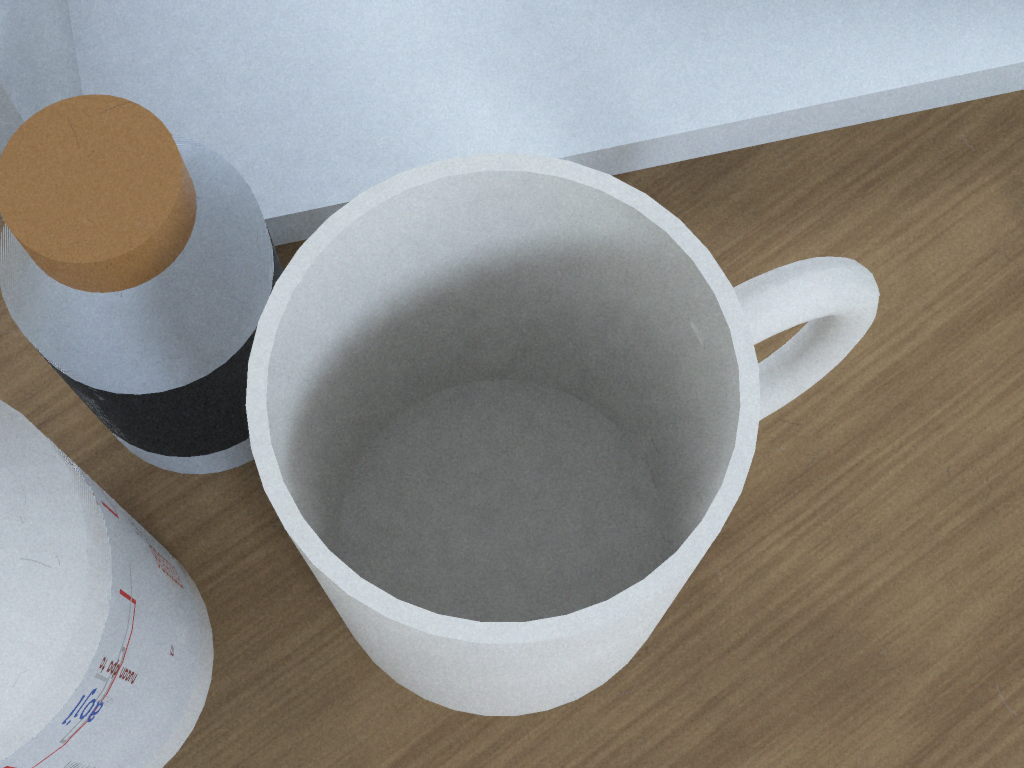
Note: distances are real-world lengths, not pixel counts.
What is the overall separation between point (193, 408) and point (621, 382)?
0.09 meters

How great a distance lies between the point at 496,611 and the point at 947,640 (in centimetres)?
9.7

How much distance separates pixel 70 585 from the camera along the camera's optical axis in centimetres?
21.6

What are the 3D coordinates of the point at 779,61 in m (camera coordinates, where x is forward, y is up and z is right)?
(0.345, 0.074, 0.062)

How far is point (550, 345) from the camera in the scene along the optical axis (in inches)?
12.06

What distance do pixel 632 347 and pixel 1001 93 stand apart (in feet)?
0.45

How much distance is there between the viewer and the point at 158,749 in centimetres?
29.6

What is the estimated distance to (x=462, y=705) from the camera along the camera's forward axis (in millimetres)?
302

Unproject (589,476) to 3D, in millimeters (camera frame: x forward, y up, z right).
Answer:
(326, -20, 17)

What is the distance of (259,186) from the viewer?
33.4cm

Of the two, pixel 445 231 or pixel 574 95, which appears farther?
pixel 574 95

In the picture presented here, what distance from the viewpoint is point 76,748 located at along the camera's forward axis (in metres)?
0.25

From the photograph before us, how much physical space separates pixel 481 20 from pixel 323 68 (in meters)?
0.04

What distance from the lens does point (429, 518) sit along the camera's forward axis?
323 mm

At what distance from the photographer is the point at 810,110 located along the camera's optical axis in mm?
344

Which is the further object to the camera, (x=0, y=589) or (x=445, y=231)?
(x=445, y=231)

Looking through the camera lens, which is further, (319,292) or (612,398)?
(612,398)
